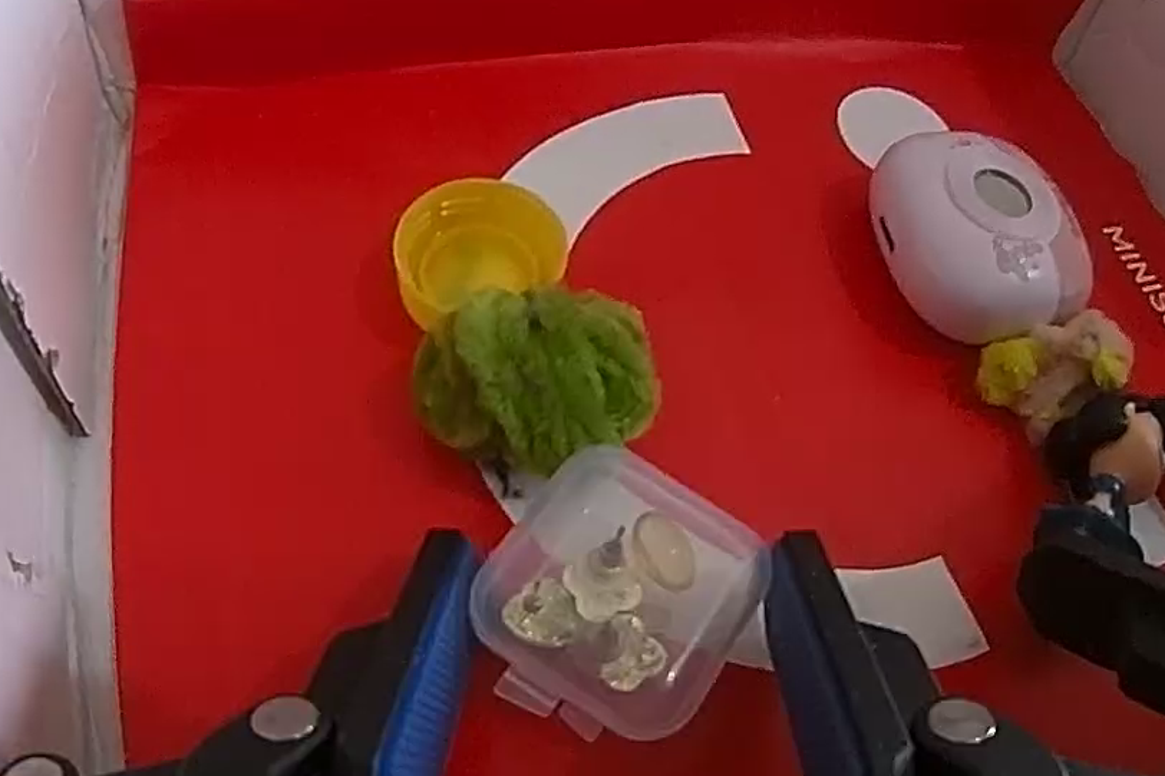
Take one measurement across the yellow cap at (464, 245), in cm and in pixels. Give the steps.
Actual size ≈ 3.0 cm
Edge pixels: (394, 273), (554, 212)
Size in pixels = √((554 - 394)² + (273 - 212)²) = 171 px
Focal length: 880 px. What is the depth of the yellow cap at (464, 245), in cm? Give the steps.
Distance = focal length · actual size / size in pixels = 880 · 3.0 / 171 = 15.4 cm
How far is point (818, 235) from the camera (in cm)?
18.4
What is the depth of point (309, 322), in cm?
15.0
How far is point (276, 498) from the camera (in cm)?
13.0
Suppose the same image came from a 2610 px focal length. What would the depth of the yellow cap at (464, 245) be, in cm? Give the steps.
Distance = focal length · actual size / size in pixels = 2610 · 3.0 / 171 = 45.8 cm
